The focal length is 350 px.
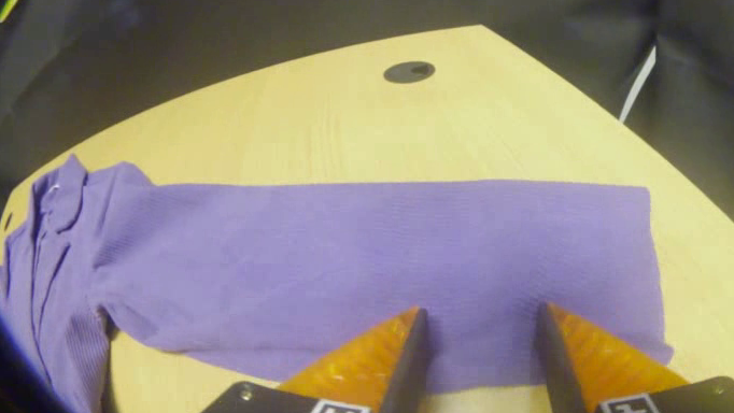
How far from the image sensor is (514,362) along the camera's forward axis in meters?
0.118

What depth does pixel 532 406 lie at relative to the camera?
106 mm

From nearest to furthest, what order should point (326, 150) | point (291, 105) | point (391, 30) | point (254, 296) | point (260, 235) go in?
point (254, 296), point (260, 235), point (326, 150), point (291, 105), point (391, 30)

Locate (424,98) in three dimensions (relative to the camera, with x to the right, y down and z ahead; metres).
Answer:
(0.045, -0.103, 0.277)

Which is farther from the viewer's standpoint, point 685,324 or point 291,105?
point 291,105

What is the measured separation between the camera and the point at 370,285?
165 mm

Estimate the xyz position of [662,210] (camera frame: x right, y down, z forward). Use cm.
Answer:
(16.1, 0.6, 14.0)

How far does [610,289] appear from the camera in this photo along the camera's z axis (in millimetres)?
123

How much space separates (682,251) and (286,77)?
1.362ft

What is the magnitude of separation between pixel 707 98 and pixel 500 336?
397 mm

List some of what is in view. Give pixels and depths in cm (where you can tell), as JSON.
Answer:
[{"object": "collar", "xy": [64, 197]}, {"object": "counter", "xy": [327, 115], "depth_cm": 29.1}, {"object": "garment", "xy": [47, 287]}]

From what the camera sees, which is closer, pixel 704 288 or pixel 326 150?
pixel 704 288

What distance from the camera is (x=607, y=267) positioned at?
0.424 ft

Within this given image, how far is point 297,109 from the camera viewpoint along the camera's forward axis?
314 millimetres

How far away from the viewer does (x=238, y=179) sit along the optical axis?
0.849 feet

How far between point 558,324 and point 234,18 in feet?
1.639

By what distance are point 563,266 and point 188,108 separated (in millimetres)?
449

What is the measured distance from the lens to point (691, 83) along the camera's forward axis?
245 millimetres
